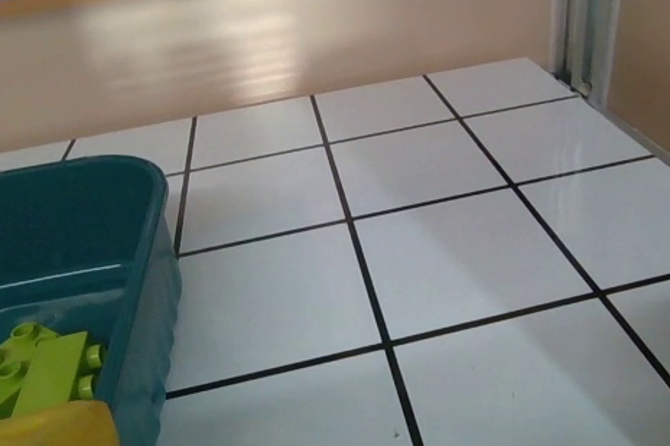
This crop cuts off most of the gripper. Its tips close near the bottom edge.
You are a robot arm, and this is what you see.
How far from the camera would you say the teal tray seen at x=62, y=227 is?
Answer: 28.8 cm
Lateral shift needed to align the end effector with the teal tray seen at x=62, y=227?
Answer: 16.3 cm left
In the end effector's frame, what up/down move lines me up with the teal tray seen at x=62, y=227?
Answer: 6.0 cm down
